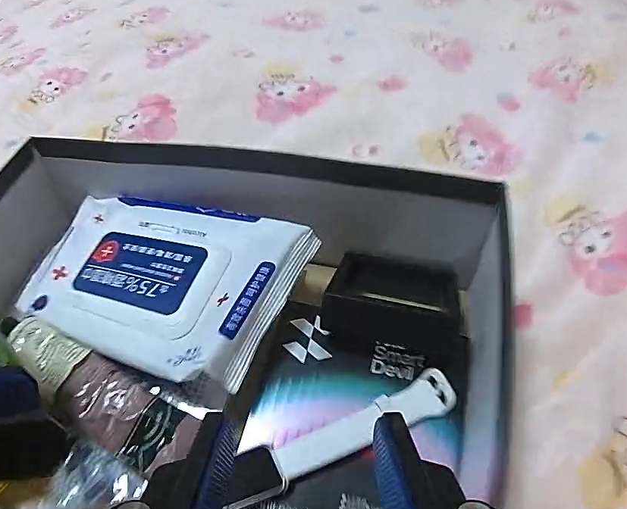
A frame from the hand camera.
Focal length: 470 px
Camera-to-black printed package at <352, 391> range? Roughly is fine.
About 0.22 meters.

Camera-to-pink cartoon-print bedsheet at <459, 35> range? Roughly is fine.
About 0.54 meters.

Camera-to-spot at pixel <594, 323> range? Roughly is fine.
About 0.25 meters.

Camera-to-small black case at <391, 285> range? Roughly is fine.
About 0.25 meters.

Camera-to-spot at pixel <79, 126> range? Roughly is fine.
About 0.43 meters.

